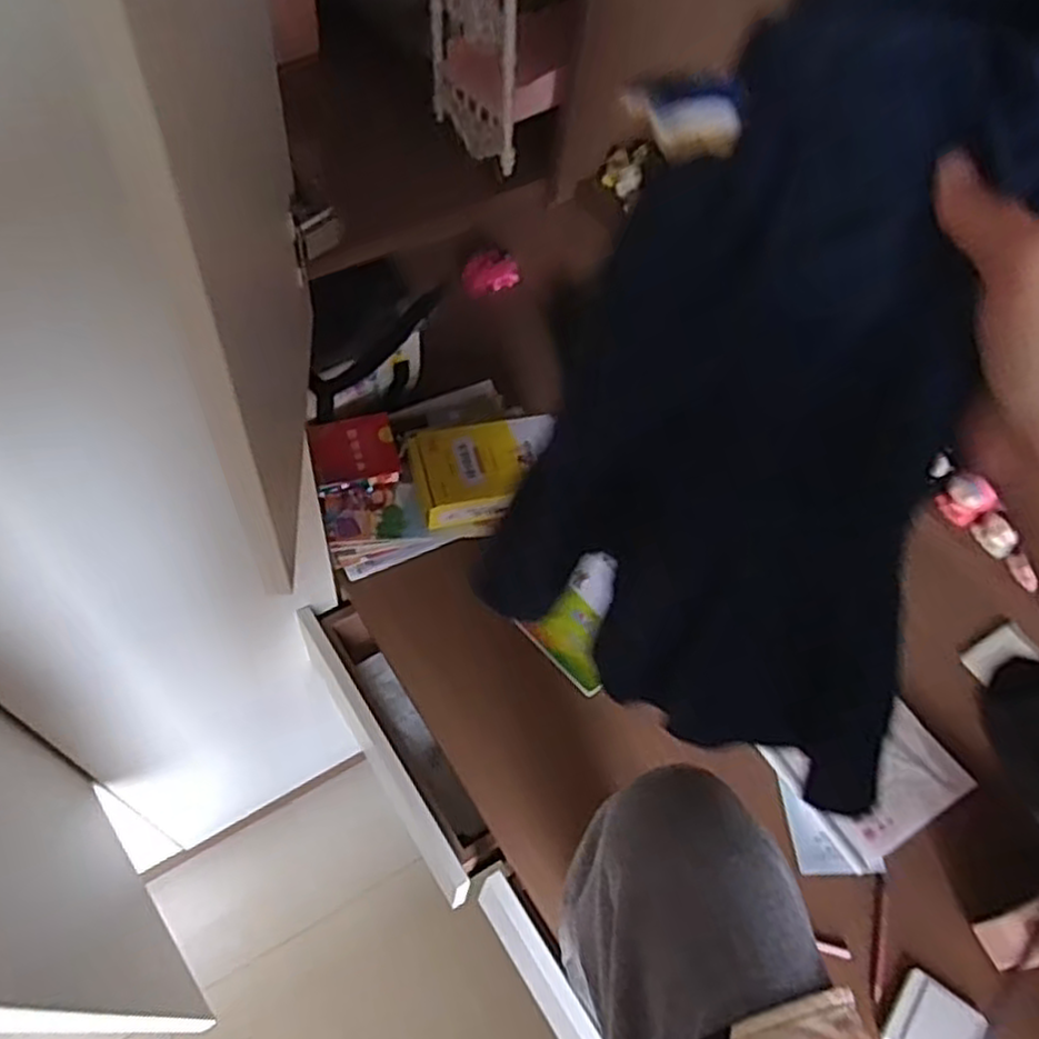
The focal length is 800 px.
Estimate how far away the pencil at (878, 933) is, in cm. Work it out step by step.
Opposite edges: (879, 876), (876, 1007)
Real span across the view ~ 14.5 cm
Span in pixels = sqrt((879 - 876)**2 + (1007 - 876)**2) = 131 px
Distance from the camera = focal length * real span / span in pixels = 800 * 14.5 / 131 = 88.5 cm
